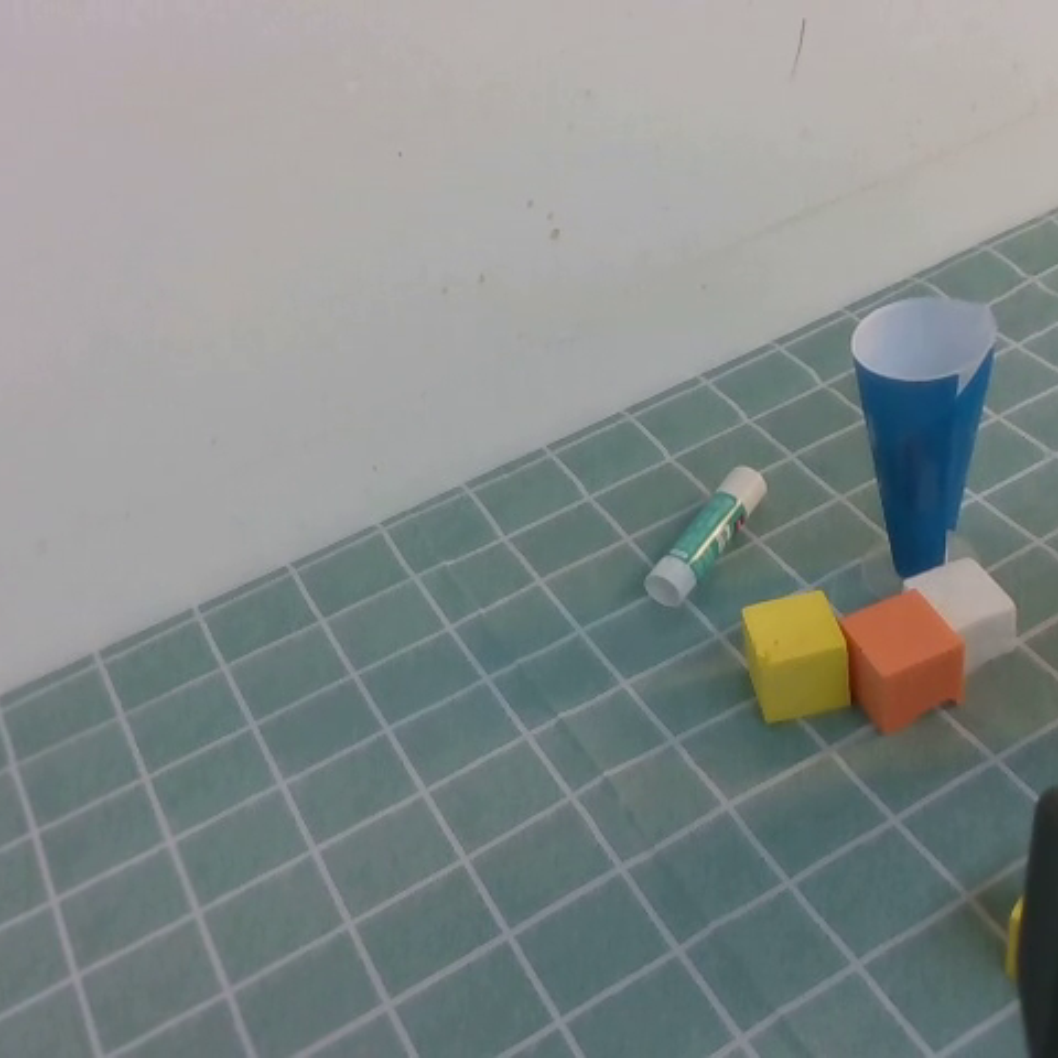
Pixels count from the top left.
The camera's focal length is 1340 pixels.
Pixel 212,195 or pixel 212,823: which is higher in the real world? pixel 212,195
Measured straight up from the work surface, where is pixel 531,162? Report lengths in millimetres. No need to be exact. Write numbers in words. one hundred fifty-one millimetres
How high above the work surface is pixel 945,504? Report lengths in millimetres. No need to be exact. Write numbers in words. fifty-three millimetres
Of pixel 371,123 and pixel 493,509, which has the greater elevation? pixel 371,123
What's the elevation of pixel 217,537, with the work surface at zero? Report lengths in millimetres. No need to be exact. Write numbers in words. thirty millimetres
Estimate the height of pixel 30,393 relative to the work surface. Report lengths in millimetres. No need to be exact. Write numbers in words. one hundred thirty-four millimetres
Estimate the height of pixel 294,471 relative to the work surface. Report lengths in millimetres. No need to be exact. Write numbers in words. forty-eight millimetres
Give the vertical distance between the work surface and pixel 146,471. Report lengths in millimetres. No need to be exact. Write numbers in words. seventy-nine millimetres
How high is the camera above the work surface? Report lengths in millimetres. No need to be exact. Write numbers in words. four hundred sixteen millimetres
